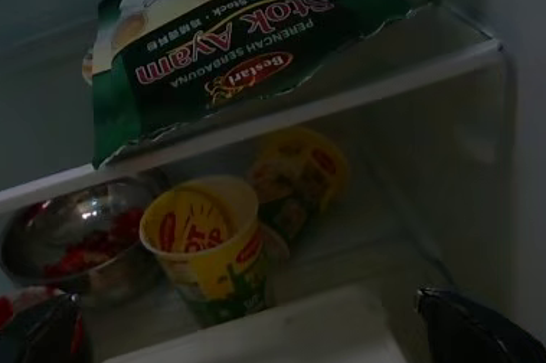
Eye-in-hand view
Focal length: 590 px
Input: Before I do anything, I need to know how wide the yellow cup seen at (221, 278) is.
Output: 7.1 cm
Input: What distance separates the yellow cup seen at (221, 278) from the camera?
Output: 40.5 cm
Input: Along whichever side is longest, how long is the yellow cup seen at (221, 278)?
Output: 10.7 cm
